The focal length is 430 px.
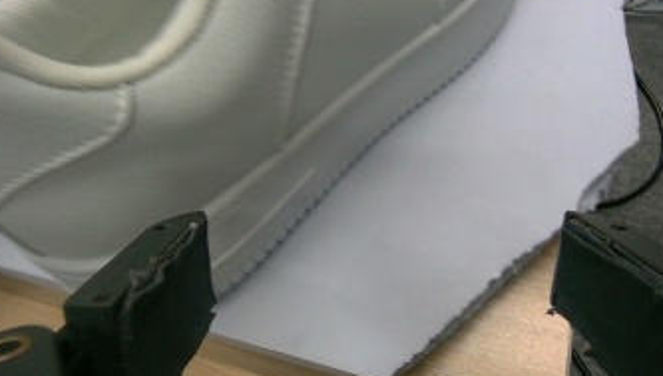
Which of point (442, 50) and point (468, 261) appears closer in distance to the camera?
point (468, 261)

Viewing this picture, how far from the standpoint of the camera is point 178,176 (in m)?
0.120

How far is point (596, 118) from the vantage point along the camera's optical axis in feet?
0.548

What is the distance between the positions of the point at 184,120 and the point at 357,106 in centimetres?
6.6

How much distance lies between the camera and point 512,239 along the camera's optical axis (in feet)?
0.482

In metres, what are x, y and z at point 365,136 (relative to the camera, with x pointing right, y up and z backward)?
(0.013, 0.020, -0.170)

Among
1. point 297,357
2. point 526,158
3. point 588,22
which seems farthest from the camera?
point 588,22

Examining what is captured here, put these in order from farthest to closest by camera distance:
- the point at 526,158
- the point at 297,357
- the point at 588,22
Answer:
the point at 588,22 > the point at 526,158 > the point at 297,357

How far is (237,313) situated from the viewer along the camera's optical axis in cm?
15.3

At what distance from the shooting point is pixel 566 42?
7.61 inches

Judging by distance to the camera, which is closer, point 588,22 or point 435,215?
point 435,215

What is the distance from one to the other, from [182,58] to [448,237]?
10.2cm

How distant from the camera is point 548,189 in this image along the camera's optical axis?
6.09 inches

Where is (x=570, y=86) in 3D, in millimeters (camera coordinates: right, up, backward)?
(99, 42, -178)

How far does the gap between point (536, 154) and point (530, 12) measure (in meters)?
0.087

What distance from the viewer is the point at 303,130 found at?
14.1 cm

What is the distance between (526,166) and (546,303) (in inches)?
2.00

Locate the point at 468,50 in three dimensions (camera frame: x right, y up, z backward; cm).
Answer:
(6.0, 6.0, -18.9)

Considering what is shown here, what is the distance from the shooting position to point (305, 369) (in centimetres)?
14.8

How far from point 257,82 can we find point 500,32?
5.51 inches

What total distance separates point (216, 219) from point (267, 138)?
0.097 ft

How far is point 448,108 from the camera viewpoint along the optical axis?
0.185m

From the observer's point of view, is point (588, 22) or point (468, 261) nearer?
point (468, 261)
